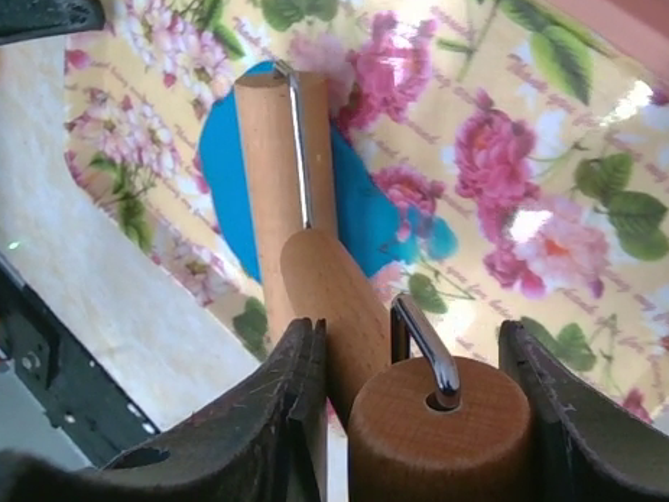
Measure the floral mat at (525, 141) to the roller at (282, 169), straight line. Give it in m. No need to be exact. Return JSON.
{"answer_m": 0.08}
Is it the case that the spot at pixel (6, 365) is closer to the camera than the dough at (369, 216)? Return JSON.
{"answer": false}
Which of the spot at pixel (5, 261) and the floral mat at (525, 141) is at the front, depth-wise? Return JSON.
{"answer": "floral mat at (525, 141)"}
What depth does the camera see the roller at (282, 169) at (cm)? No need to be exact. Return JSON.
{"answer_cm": 22}
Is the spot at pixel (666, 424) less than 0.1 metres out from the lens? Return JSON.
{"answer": false}
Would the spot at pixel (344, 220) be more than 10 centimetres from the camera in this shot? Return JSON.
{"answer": true}
